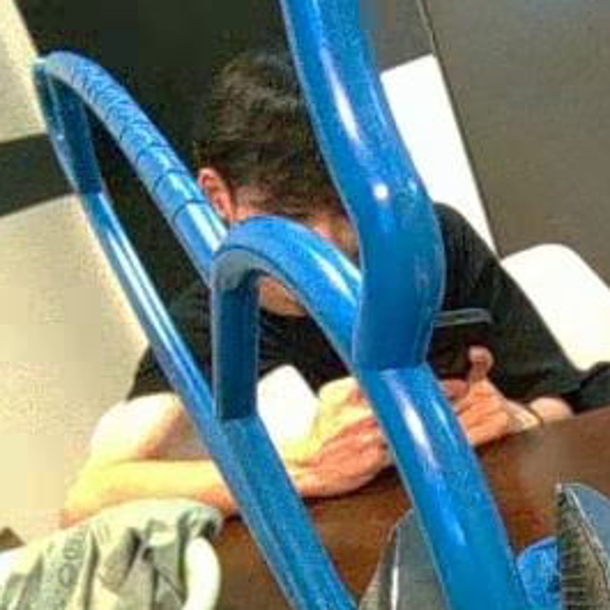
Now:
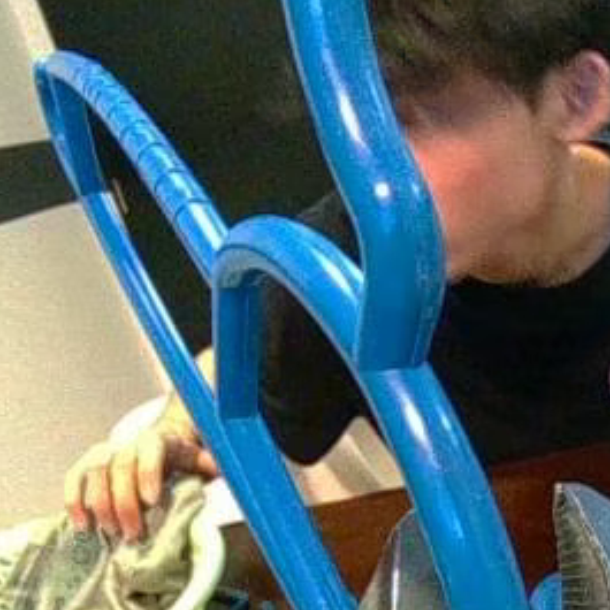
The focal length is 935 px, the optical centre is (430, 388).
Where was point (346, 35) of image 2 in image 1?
moved
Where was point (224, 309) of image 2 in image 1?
on the gripper
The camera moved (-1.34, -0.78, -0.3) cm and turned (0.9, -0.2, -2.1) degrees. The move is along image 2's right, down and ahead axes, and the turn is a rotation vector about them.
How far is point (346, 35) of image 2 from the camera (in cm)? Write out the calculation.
In image 1: it moved, so can't triangulate
Depth by eye ≈ 8.0 cm
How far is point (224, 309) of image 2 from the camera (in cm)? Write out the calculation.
In image 1: it moves with the camera, so can't triangulate
Depth by eye ≈ 12.6 cm
